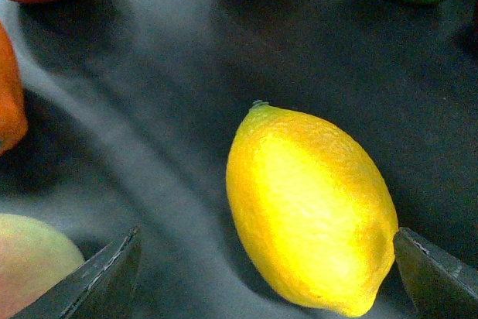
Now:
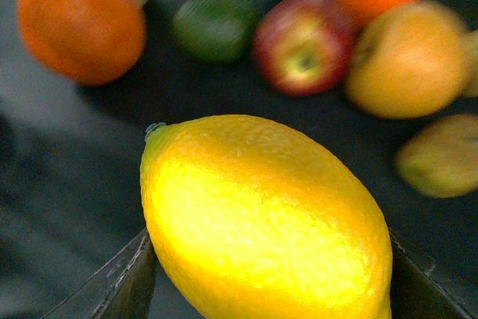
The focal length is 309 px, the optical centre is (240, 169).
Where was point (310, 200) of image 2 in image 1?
moved
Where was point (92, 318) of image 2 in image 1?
on the gripper
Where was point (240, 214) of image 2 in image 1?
moved
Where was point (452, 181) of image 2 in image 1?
out of view
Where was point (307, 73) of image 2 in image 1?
out of view
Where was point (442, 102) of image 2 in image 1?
out of view
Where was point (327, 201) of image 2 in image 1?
moved
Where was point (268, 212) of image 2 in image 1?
moved
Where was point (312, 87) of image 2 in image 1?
out of view
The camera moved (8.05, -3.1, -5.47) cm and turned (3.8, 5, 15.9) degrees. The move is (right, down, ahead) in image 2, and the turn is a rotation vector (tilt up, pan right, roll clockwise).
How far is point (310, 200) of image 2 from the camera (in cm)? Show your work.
Same point in image 1: it moved, so can't triangulate
Depth by eye ≈ 6.9 cm
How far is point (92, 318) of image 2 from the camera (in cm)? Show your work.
Same point in image 1: it moves with the camera, so can't triangulate
Depth by eye ≈ 6.2 cm
